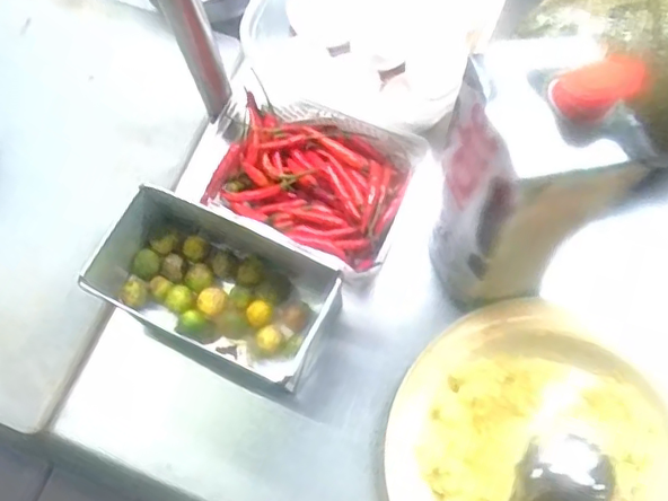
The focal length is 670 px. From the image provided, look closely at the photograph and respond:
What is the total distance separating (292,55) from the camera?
0.532 metres

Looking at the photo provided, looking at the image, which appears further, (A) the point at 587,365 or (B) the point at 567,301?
(B) the point at 567,301

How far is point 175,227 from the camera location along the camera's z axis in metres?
0.513

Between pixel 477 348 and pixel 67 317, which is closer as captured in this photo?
pixel 477 348

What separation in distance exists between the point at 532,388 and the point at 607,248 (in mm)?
268

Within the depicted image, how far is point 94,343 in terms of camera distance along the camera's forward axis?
1.674ft

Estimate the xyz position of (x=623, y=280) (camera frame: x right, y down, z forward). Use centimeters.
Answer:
(28.1, 2.9, 65.2)

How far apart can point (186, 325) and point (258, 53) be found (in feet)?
0.704

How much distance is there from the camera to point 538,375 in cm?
45.2

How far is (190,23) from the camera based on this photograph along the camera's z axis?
437 millimetres

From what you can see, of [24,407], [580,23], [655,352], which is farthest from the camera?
[655,352]

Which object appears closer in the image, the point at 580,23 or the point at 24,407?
the point at 580,23

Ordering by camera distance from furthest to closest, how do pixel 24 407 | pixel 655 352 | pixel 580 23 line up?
pixel 655 352 > pixel 24 407 > pixel 580 23

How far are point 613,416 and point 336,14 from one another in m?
0.363

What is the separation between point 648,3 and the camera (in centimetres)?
42.0

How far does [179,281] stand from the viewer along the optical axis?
1.642 feet

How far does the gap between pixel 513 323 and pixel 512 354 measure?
2.1 centimetres

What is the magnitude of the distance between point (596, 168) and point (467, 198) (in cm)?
8.8

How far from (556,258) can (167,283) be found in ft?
1.282

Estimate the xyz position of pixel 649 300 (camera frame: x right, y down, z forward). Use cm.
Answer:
(30.3, 4.8, 64.5)

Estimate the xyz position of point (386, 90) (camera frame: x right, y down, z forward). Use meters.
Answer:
(0.043, -0.130, 0.546)

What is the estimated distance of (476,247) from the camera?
0.403m

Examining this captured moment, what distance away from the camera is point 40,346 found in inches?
19.66
